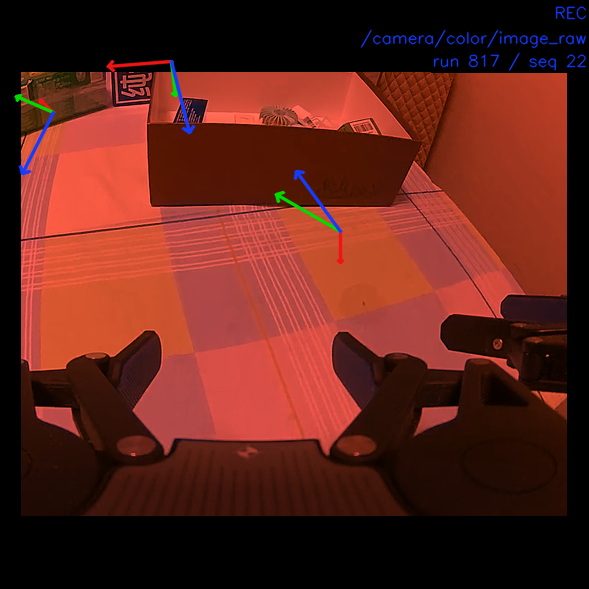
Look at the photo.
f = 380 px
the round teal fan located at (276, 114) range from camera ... 55.4 centimeters.
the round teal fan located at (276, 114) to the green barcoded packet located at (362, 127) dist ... 18.4 centimeters.
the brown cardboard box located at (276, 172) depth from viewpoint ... 43.2 centimeters.
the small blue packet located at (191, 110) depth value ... 46.0 centimeters.
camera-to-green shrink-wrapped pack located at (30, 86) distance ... 39.7 centimeters.
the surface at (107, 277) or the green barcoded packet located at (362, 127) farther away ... The green barcoded packet located at (362, 127).
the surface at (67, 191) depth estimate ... 41.1 centimeters.
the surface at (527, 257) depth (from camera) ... 92.1 centimeters.
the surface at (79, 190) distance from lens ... 41.7 centimeters.
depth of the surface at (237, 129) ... 36.7 centimeters.
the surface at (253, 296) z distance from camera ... 39.0 centimeters.
